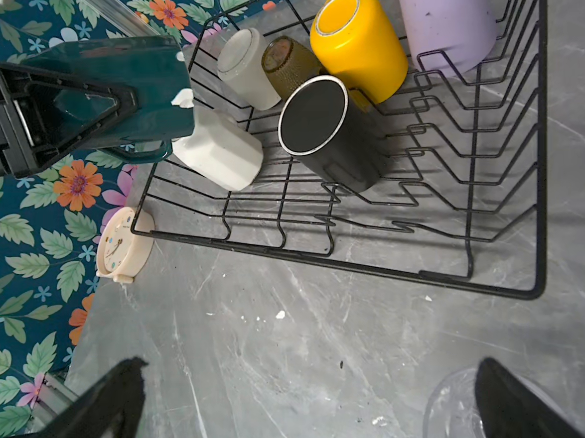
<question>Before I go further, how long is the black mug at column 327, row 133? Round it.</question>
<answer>12 centimetres</answer>
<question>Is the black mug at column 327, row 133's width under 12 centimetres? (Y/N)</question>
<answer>Y</answer>
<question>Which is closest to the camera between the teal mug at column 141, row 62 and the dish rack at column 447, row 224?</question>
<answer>The teal mug</answer>
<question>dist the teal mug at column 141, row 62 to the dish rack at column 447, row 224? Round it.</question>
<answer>30 centimetres</answer>
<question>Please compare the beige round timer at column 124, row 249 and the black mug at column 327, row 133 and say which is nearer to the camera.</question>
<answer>The black mug</answer>
